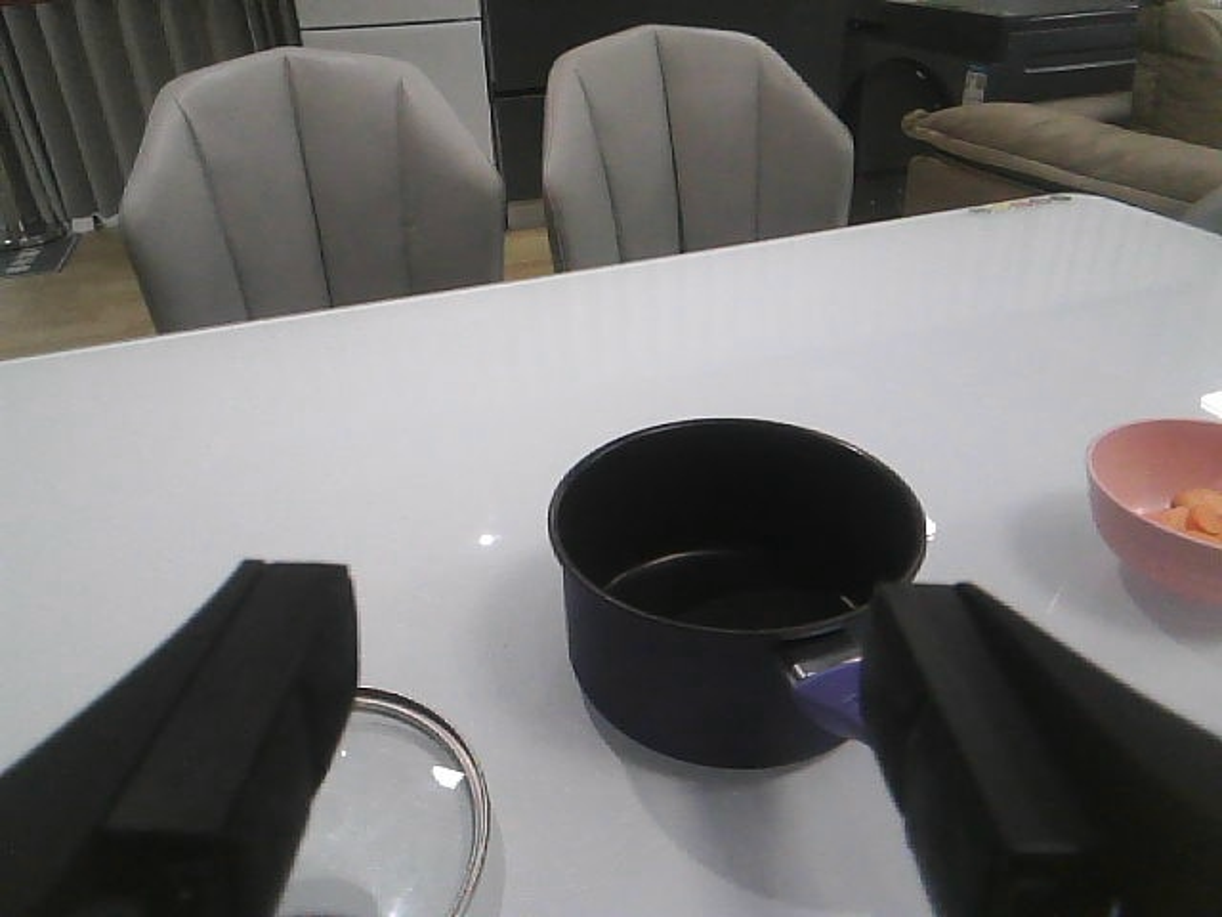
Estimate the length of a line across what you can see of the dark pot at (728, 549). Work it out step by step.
Real size ≈ 17.4 cm
Edges: (737, 419), (737, 767)
Size in pixels = 767 − 419 = 348 px
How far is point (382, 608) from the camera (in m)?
0.515
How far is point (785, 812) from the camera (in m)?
0.395
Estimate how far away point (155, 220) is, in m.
1.106
